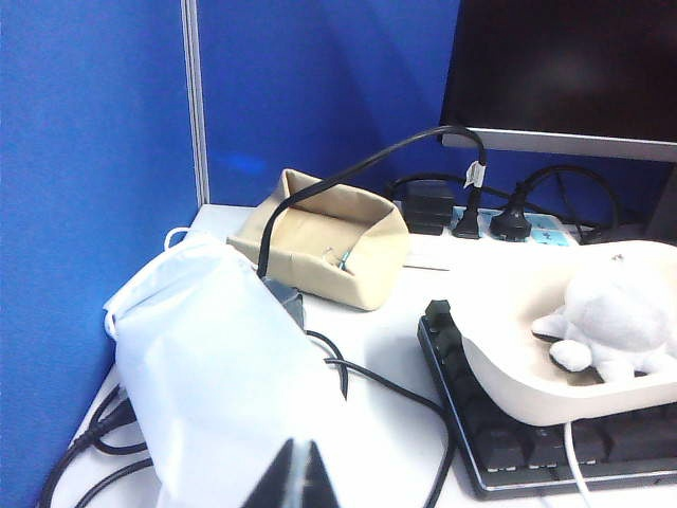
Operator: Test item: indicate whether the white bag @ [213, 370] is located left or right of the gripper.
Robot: Easy: left.
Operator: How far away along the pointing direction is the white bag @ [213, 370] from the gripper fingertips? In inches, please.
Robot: 4.9 inches more.
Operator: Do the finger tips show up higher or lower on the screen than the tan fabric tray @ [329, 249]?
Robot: In the photo, the finger tips appear lower than the tan fabric tray @ [329, 249].
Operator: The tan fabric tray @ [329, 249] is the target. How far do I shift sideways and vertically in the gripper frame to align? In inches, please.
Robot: It's 0.4 inches to the left and 4.7 inches down in the gripper's frame.
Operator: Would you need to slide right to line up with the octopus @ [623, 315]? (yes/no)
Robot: Yes.
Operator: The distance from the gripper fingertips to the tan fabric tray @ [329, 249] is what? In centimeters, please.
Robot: About 32.5 centimeters straight-line.
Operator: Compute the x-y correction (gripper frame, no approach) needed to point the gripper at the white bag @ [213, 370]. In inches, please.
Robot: To center the white bag @ [213, 370] on the tool axis, the gripper moves 2.4 inches to the left and 3.7 inches down.
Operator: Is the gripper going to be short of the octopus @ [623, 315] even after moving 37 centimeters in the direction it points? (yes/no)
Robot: No.
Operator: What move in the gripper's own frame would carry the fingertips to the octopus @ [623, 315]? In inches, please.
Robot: In the end effector's own frame, reaching the octopus @ [623, 315] takes a move of 6.3 inches to the right, 3.1 inches down and 6.0 inches forward.
